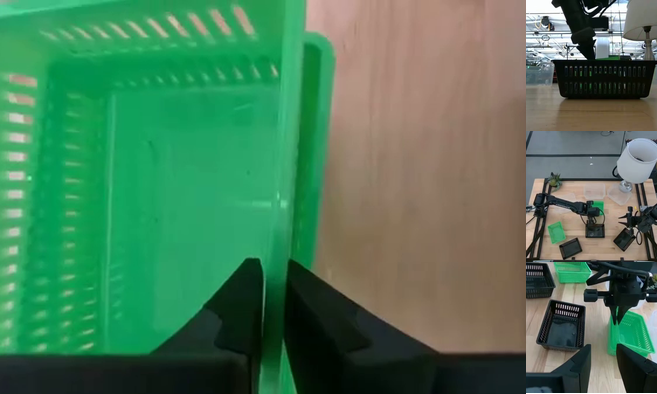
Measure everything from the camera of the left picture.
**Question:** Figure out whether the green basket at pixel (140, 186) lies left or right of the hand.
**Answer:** The green basket at pixel (140, 186)? left.

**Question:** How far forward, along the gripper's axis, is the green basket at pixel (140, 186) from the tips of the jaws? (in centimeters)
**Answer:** Approx. 7.5 centimeters.

